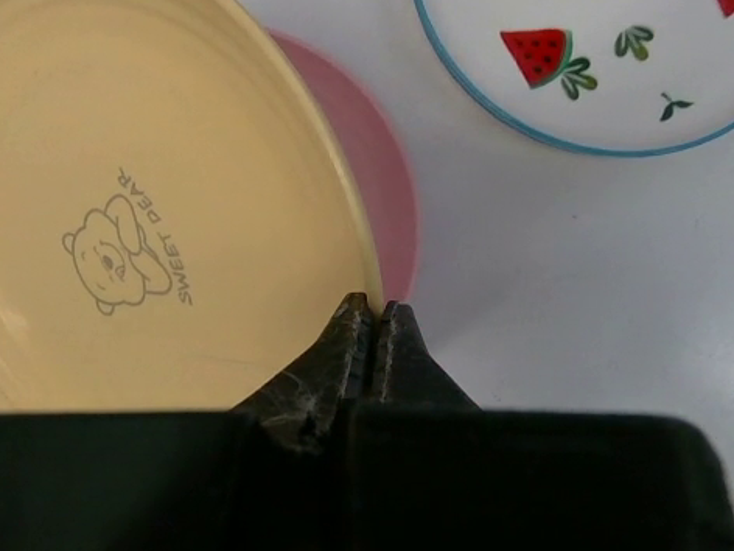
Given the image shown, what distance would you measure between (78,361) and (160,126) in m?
0.081

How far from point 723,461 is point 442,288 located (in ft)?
0.574

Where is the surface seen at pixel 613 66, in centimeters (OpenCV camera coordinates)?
(12.3, -10.5, 29.3)

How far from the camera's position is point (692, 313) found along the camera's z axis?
31.2cm

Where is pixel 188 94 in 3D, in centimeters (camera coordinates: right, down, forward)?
(-4.7, -4.8, 16.1)

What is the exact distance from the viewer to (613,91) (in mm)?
293

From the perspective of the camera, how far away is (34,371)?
7.98 inches

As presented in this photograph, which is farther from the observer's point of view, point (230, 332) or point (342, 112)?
point (342, 112)

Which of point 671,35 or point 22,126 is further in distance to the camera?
point 671,35

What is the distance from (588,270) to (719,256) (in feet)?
0.233

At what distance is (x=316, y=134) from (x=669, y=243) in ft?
0.794

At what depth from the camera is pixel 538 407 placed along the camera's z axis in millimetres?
316

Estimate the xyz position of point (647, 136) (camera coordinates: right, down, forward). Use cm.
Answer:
(13.9, -6.9, 29.1)

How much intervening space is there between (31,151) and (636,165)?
27.3 centimetres

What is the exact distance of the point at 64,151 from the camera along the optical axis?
17.9 centimetres

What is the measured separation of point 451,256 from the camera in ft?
1.033

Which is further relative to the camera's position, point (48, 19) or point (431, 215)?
point (431, 215)

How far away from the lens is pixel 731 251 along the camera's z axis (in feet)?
1.018

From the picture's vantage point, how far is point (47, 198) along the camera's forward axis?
0.608 ft

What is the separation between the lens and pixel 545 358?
315mm

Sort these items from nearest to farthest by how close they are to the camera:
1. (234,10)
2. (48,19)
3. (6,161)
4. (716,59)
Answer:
(234,10) < (48,19) < (6,161) < (716,59)

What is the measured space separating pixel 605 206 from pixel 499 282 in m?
0.069

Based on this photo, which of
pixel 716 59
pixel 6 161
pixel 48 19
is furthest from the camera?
pixel 716 59
